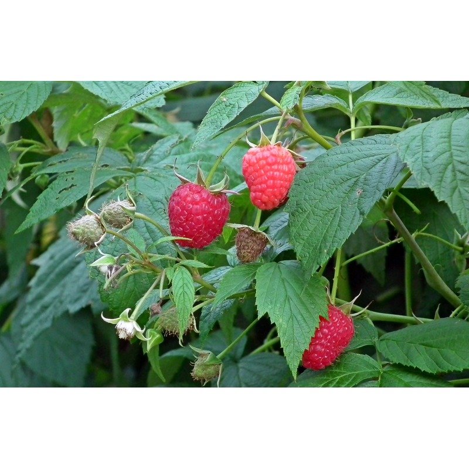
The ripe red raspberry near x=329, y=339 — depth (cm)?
32.9
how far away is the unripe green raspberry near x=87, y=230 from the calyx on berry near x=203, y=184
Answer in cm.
4.8
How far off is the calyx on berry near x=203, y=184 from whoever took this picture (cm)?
33.1
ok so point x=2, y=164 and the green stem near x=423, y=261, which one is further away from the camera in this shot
point x=2, y=164
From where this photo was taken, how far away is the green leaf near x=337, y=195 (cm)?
32.2
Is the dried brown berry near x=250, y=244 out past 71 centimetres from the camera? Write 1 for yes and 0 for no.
0
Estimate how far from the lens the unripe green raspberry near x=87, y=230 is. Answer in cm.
30.9
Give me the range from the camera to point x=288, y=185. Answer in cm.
32.7
